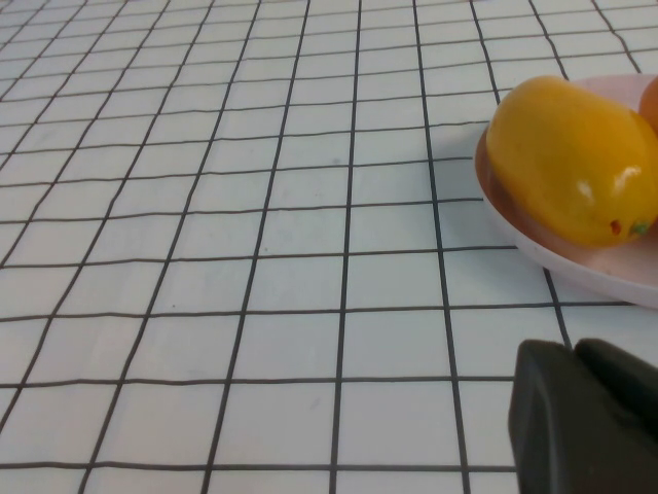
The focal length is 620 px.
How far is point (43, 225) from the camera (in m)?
0.382
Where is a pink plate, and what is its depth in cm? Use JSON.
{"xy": [613, 278], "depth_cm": 25.7}
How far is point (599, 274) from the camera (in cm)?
25.9
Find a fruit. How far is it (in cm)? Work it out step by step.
Position in the image: (574, 154)
Endpoints: (548, 227), (604, 98)
Span in the image = √((604 − 548)² + (227 − 98)²) = 141 px
True span ≈ 6.6 cm
Distance = focal length × true span / span in the image = 620 × 6.6 / 141 = 29.0 cm
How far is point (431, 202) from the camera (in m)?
0.347
